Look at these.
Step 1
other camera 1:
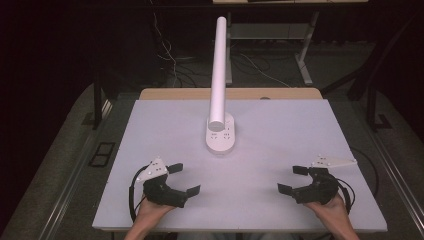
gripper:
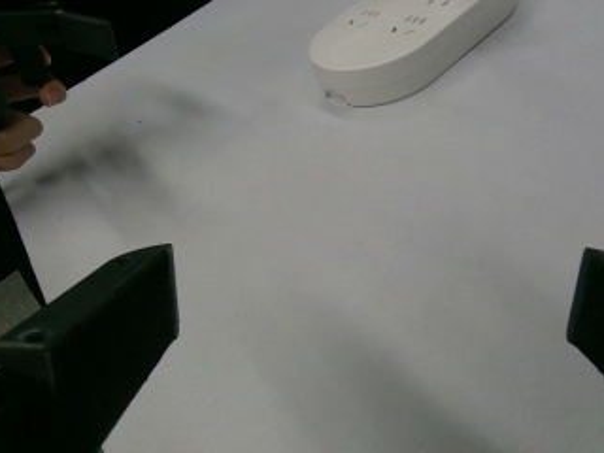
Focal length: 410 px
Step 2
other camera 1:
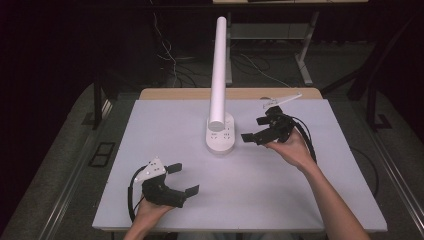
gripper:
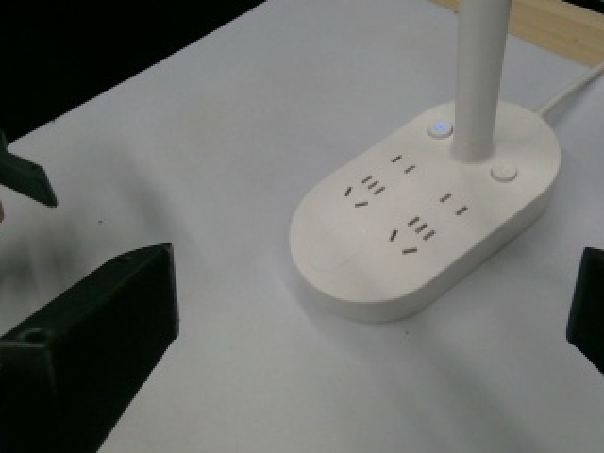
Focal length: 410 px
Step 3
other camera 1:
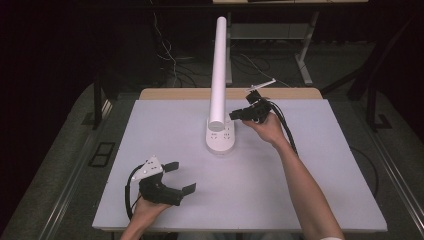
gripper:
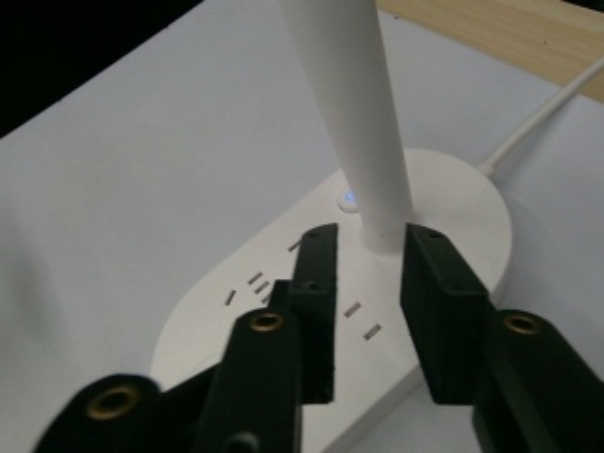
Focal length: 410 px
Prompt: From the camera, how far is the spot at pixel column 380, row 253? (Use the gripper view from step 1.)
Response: ~7.9 inches

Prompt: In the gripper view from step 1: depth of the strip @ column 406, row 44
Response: ~10.2 inches

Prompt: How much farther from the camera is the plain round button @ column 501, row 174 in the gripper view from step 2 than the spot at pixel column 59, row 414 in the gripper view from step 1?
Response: 6.8 inches

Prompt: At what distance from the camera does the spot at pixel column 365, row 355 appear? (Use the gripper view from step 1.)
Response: ~6.8 inches

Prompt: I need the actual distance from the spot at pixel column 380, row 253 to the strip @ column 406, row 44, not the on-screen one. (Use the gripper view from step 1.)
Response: ~5.7 inches

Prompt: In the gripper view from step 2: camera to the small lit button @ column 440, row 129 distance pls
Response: ~10.2 inches

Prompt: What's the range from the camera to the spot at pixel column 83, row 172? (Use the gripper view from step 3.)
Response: ~13.4 inches

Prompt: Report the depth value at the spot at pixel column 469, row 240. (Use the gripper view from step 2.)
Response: ~8.4 inches

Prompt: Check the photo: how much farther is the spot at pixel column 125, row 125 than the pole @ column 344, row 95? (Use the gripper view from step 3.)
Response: ~9.6 inches

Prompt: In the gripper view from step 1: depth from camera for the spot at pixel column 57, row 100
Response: ~12.9 inches

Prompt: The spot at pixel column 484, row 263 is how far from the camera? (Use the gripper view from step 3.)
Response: ~6.4 inches

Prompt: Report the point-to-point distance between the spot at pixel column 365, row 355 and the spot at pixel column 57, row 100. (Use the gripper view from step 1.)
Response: ~12.0 inches

